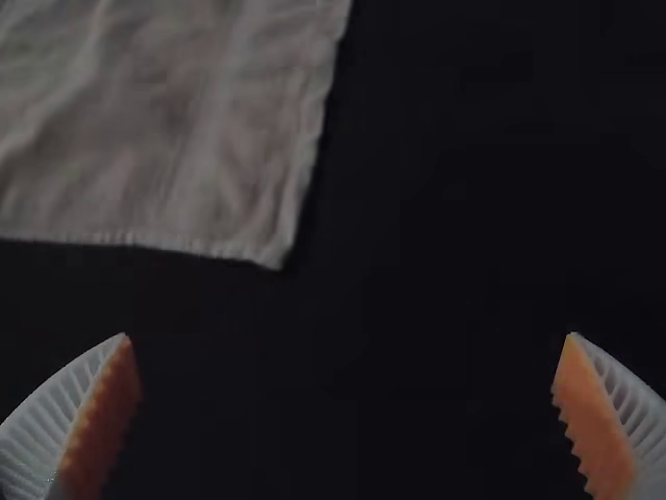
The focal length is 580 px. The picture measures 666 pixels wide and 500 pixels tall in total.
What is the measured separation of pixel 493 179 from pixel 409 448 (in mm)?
143

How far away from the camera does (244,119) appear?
32.6 centimetres

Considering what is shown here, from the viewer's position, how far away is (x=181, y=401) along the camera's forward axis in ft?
0.87

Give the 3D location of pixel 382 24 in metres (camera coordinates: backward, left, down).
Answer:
(-0.349, -0.027, -0.157)

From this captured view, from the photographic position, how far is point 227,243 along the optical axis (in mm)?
296

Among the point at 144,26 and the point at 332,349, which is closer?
the point at 332,349

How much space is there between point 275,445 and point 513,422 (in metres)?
0.11

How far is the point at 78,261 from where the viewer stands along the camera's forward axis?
1.011 ft

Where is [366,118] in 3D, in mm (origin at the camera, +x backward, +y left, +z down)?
(-317, -15, -82)

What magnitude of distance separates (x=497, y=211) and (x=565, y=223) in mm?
37

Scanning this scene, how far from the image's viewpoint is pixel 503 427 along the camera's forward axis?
9.37 inches

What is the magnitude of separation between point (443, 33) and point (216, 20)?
0.16 m

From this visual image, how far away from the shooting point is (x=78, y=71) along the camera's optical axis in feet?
1.21

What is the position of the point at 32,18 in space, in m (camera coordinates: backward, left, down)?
(-0.426, 0.299, -0.237)

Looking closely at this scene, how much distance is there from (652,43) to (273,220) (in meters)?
0.29

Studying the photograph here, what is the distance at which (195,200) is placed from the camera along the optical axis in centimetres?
30.9

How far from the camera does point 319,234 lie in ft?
0.95

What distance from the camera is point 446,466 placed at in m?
0.23

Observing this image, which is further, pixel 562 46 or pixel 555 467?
pixel 562 46

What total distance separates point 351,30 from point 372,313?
0.635ft

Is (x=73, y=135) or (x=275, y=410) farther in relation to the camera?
(x=73, y=135)
